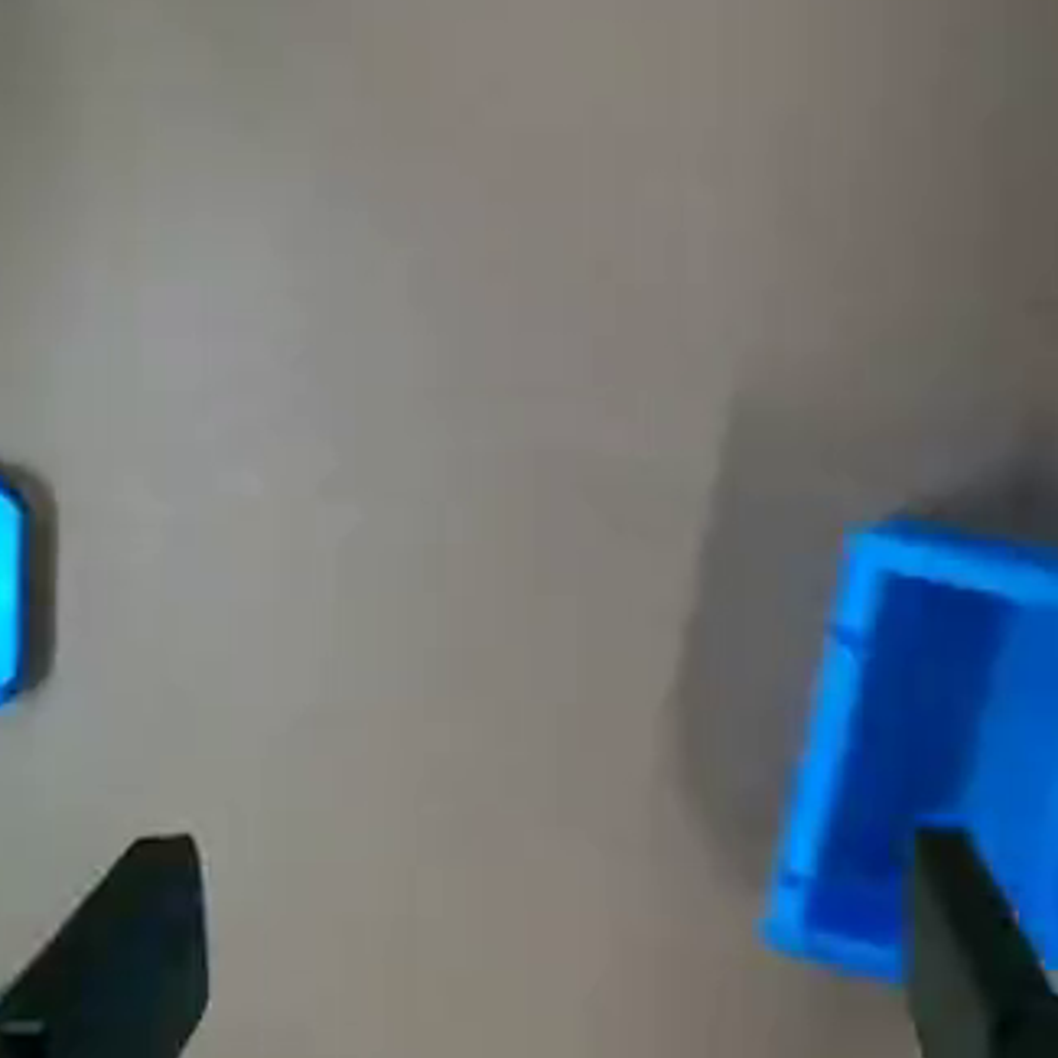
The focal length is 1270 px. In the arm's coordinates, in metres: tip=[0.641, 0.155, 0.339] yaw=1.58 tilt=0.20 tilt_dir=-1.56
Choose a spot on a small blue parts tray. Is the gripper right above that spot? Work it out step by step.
Small blue parts tray: at (1007, 688)
Spot straight below the gripper: (787, 444)
Error right in the image ≈ 0.083 m
Error up in the image ≈ -0.093 m
Image right, in the arm's axes = (cos(yaw), sin(yaw)) = (cos(1.58), sin(1.58)) = (-0.009, 1.000)
Image up, in the arm's axes = (-sin(yaw), cos(yaw)) = (-1.000, -0.009)
Move = error right * image right + error up * image up = 0.083 * (-0.009, 1.000) + (-0.093) * (-1.000, -0.009) = (0.092, 0.084) m
Goal = tip + move = (0.641, 0.155) + (0.092, 0.084) = (0.733, 0.239) m
Length of the move = sqrt(0.092^2 + 0.084^2) = 0.125 m
Lined up (within 0.02 m)? 0.125 >= 0.02, so no
